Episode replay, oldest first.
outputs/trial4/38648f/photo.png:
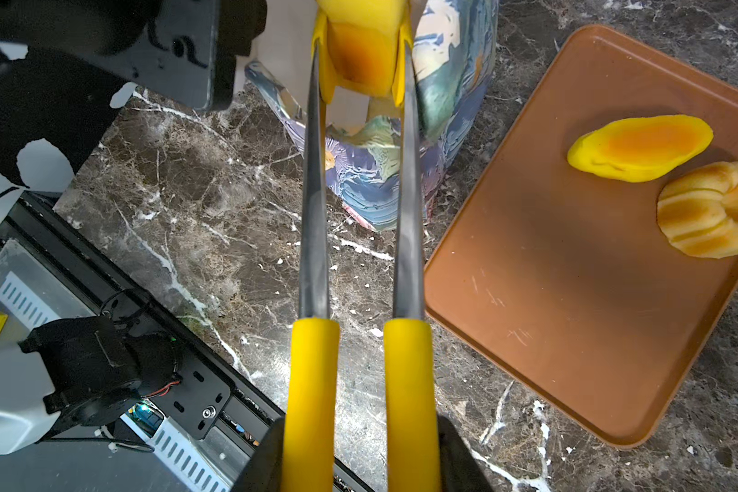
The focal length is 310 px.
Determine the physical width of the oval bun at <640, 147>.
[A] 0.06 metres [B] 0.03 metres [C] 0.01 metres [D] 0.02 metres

A

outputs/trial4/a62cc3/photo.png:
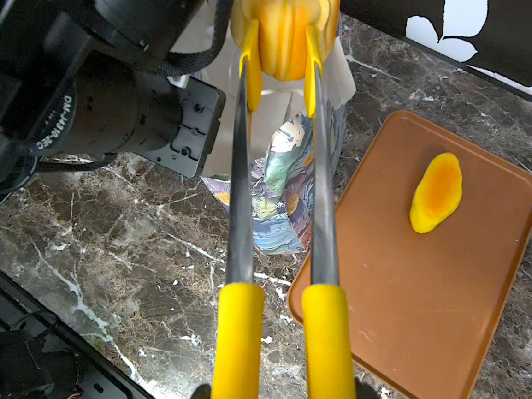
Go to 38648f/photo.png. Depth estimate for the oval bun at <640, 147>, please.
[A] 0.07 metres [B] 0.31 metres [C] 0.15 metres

B

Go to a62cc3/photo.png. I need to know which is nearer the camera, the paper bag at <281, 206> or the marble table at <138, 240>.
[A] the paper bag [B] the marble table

A

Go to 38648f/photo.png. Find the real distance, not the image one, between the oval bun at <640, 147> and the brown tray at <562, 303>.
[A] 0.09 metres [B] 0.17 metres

B

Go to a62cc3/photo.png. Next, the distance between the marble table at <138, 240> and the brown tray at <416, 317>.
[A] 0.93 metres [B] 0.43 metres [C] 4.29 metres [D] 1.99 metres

B

